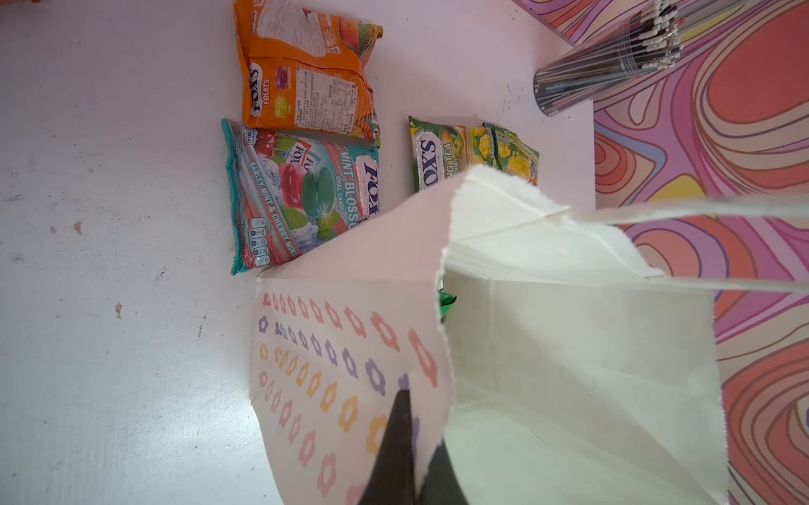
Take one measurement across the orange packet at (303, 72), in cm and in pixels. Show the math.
Actual span ≈ 11.0 cm
Endpoints: (241, 70), (363, 74)
Span in pixels = √((363 − 241)² + (74 − 70)²) = 122 px
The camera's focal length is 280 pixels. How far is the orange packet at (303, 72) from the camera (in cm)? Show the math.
Distance from the camera = focal length × actual span ÷ span in pixels = 280 × 11.0 ÷ 122 = 25.2 cm
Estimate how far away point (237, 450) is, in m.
0.260
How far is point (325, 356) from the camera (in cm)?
13.7
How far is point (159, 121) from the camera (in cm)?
23.6
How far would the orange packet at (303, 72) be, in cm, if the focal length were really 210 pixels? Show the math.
Distance from the camera = focal length × actual span ÷ span in pixels = 210 × 11.0 ÷ 122 = 18.9 cm
